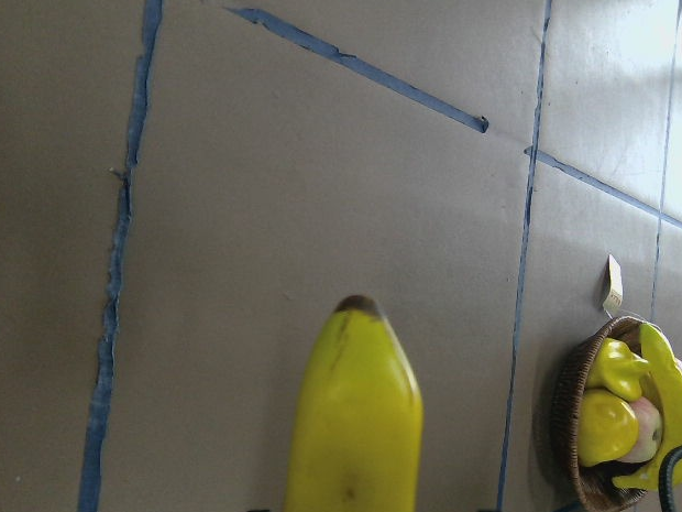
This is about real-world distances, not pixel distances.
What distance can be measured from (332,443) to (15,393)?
0.164 m

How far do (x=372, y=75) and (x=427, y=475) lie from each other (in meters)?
0.325

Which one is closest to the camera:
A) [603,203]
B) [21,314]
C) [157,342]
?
[21,314]

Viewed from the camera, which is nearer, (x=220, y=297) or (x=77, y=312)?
(x=77, y=312)

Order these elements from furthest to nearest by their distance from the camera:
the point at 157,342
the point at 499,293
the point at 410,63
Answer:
the point at 499,293 > the point at 410,63 > the point at 157,342

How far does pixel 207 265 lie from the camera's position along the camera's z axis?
290 mm

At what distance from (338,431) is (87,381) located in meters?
0.157

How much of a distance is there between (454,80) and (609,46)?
1.103 ft

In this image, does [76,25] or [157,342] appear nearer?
[76,25]

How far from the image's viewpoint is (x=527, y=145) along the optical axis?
0.518 metres

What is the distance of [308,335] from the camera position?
1.119 feet

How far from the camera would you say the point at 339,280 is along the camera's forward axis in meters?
0.357

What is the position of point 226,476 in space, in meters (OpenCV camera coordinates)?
(-0.068, 0.131, 0.304)

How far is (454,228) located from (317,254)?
15.3 centimetres

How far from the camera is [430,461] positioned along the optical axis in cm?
43.4

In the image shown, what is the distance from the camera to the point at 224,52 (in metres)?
0.291

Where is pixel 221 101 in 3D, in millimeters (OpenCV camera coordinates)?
(-68, -88, 291)

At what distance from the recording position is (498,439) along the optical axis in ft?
1.655

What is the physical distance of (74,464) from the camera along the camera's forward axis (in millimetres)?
248

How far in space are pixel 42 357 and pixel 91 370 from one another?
24 mm

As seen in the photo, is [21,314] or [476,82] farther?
[476,82]

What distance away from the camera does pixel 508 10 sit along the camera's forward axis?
19.02 inches

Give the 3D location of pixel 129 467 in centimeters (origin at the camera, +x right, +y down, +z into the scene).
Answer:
(-11.0, 11.0, 26.5)
